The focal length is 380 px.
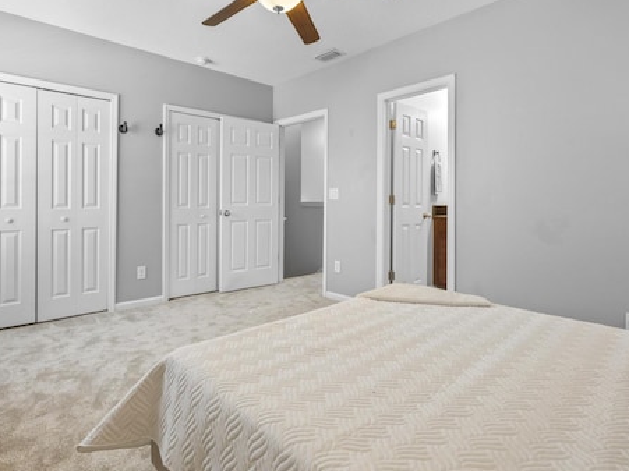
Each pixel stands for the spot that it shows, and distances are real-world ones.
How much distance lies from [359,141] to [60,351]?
3095mm

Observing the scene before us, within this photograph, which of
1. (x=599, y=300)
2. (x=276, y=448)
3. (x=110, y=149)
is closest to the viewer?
(x=276, y=448)

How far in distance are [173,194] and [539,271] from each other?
3267 millimetres

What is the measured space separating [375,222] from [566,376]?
8.55 feet

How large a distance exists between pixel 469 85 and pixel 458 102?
0.47ft

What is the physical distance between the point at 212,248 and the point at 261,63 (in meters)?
2.10

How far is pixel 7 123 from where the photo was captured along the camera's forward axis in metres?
2.79

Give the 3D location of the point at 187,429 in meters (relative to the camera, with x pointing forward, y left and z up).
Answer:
(1.05, 0.35, -0.53)

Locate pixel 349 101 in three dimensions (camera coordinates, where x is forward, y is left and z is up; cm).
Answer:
(385, -34, 140)

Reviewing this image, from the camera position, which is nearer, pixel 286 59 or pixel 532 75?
pixel 532 75

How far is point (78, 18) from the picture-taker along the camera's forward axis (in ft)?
9.25

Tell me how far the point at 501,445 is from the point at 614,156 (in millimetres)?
2361

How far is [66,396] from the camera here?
1982 millimetres

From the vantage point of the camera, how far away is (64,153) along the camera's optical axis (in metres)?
3.09

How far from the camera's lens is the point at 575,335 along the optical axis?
1554 mm

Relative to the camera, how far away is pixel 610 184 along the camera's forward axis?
2.48m

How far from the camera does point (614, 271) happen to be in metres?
2.51

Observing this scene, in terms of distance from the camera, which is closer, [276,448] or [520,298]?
[276,448]

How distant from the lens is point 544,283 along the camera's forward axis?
276 cm

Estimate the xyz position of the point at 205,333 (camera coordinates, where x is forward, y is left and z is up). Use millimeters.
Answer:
(2968, 871, -767)

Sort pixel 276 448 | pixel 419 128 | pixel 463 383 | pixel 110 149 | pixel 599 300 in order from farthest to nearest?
pixel 419 128 > pixel 110 149 > pixel 599 300 > pixel 463 383 > pixel 276 448

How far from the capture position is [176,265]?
393 centimetres
